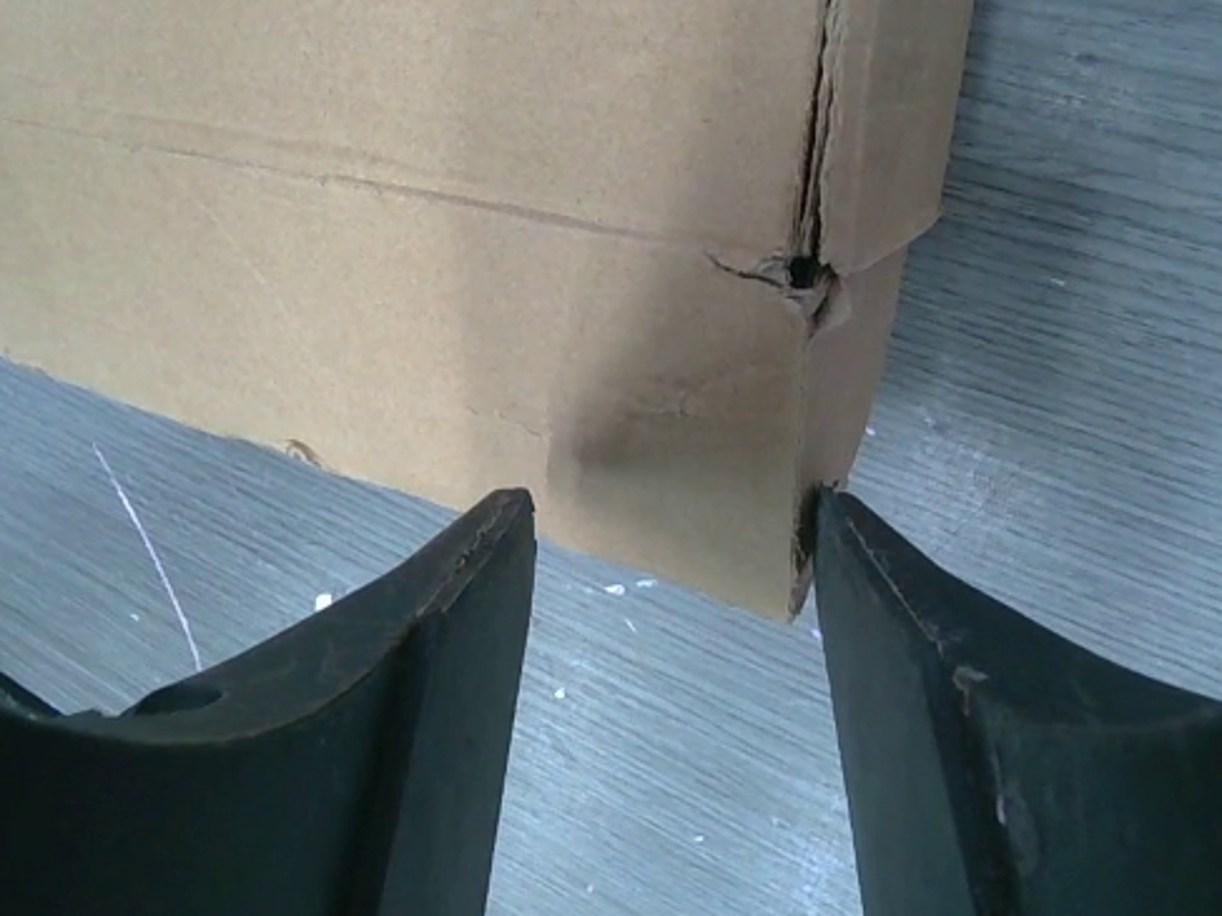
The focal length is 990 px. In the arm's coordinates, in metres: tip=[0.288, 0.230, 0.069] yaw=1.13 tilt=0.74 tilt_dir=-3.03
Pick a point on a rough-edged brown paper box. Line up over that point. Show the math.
Rough-edged brown paper box: pixel (455, 136)
Going straight down, the gripper lands at: (664, 505)
Error right in the image ≈ -0.028 m
Error up in the image ≈ 0.054 m
Image right, in the arm's axes = (cos(yaw), sin(yaw)) = (cos(1.13), sin(1.13)) = (0.427, 0.904)
Image up, in the arm's axes = (-sin(yaw), cos(yaw)) = (-0.904, 0.427)
Move = error right × image right + error up × image up = -0.028 × (0.427, 0.904) + 0.054 × (-0.904, 0.427) = (-0.061, -0.002) m
New position = tip + move = (0.288, 0.230) + (-0.061, -0.002) = (0.227, 0.228) m
Length of the move = √((-0.061)² + (-0.002)²) = 0.061 m
Lined up already (within 0.02 m)? 0.061 ≥ 0.02, so no
